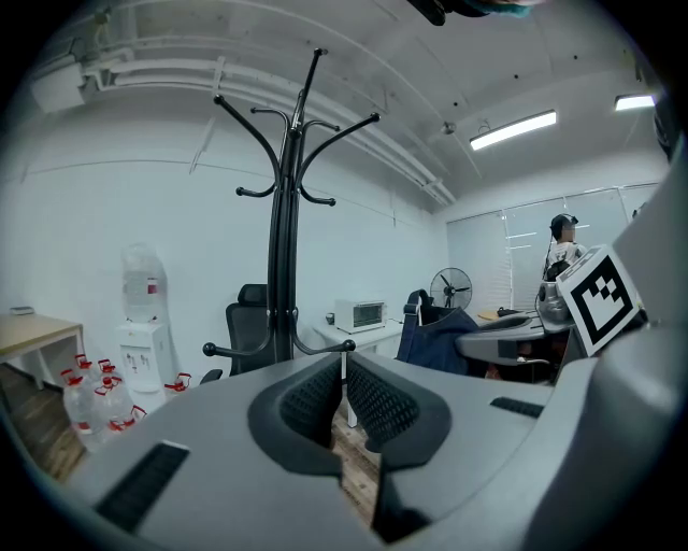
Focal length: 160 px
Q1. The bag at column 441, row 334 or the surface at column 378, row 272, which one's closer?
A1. bag at column 441, row 334

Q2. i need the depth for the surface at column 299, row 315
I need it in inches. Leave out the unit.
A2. 58.5

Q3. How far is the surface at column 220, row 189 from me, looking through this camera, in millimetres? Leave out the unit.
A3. 1131

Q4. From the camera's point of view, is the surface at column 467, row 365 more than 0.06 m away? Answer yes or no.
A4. Yes

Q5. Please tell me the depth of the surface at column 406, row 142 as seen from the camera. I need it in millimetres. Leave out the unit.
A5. 2246

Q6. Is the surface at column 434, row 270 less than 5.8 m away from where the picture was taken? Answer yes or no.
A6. Yes

